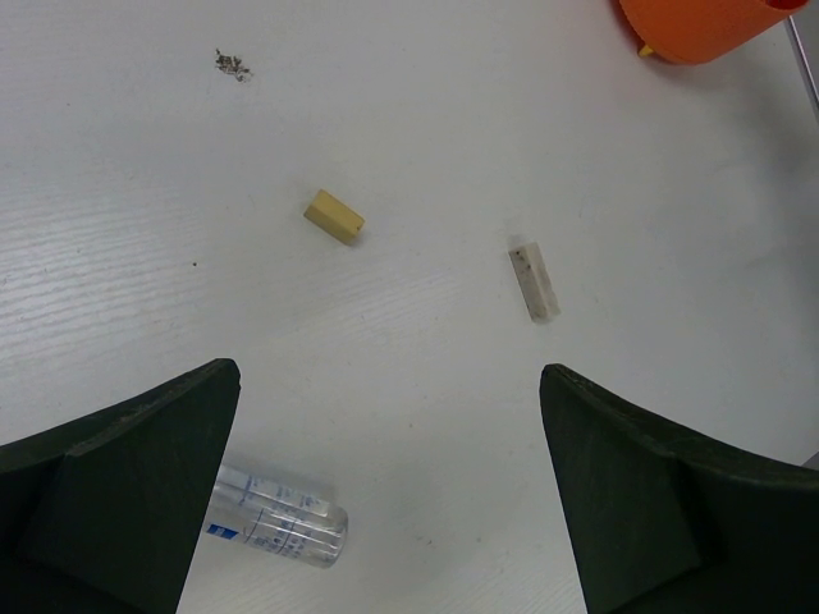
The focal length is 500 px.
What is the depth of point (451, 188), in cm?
34.8
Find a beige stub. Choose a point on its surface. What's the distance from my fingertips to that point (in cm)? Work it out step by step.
Where the fingertips would meet: pixel (386, 371), depth ≈ 14.9 cm
Beige stub: pixel (527, 261), depth ≈ 34.6 cm
Ahead = object depth − fingertip depth = 34.6 − 14.9 = 19.7 cm
Right of the fingertips ≈ 9.1 cm
Down from the fingertips ≈ -5.4 cm
Distance = √(ahead² + right² + down²) = √(19.7² + 9.1² + (-5.4)²) = 22.4 cm
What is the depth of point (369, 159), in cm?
32.5
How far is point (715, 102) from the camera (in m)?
0.484
